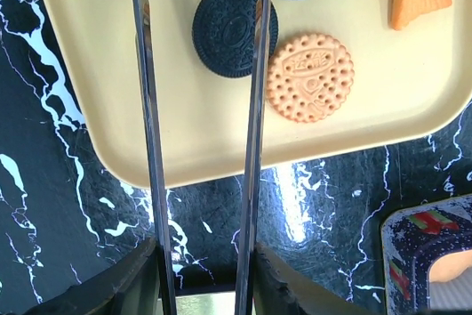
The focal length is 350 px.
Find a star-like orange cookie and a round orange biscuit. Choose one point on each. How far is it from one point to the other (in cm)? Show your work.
Star-like orange cookie: at (414, 2), depth ≈ 17.5 cm
Round orange biscuit: at (311, 70), depth ≈ 18.6 cm
Gap across the image ≈ 5.8 cm
Depth gap = 18.6 - 17.5 = 1.1 cm
Distance = sqrt(gap across the image^2 + depth gap^2) = sqrt(5.8^2 + 1.1^2) = 5.9 cm
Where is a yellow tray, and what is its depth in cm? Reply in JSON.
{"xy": [418, 73], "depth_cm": 19.7}
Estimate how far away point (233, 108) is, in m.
0.205
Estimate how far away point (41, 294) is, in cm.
26.1
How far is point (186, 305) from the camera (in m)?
0.262
